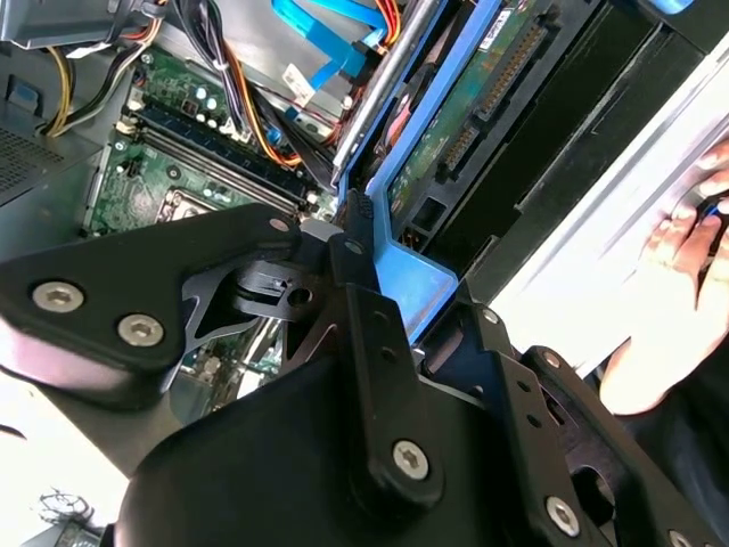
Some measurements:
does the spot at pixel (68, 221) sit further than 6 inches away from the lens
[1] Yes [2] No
[1] Yes
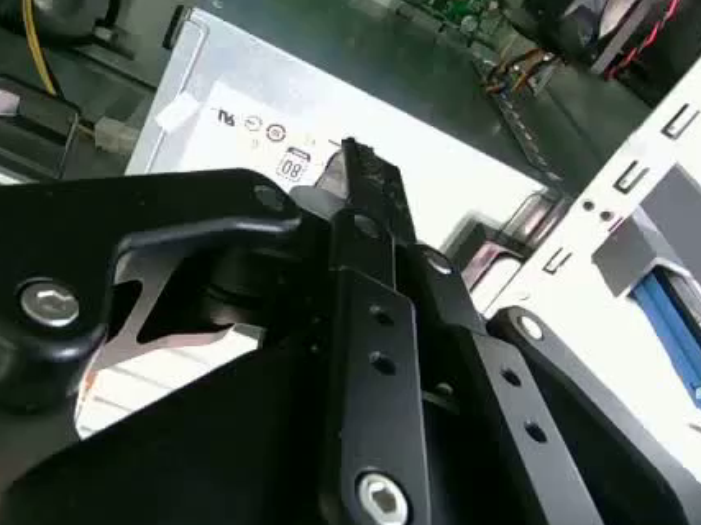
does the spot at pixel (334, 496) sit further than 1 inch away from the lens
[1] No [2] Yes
[2] Yes
